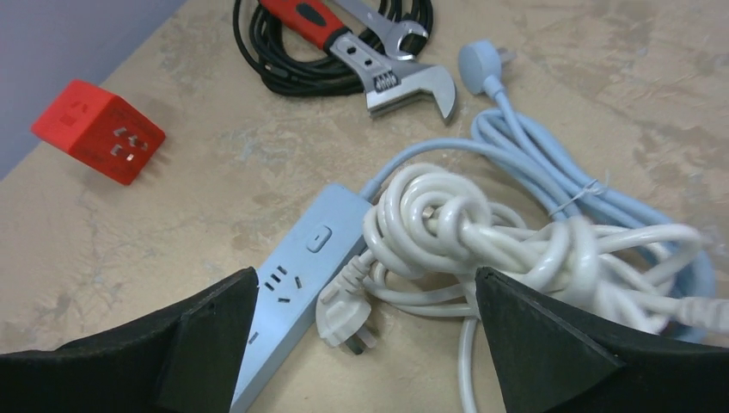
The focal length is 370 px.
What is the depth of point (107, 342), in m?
0.075
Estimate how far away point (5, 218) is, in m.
0.354
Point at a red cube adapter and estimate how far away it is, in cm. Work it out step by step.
Position in the image: (99, 131)
Opposite edges: (81, 162), (119, 95)
Size in pixels = sqrt((119 - 81)**2 + (162 - 95)**2) = 77 px
True size ~ 6.1 cm
Distance = focal length * true size / size in pixels = 370 * 6.1 / 77 = 29.3 cm
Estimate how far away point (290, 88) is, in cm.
32.1
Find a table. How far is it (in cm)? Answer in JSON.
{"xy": [602, 52], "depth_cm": 27.8}
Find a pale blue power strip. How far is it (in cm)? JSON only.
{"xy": [296, 280], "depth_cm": 23.0}
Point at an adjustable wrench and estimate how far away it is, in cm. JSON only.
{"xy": [378, 72], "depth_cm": 29.7}
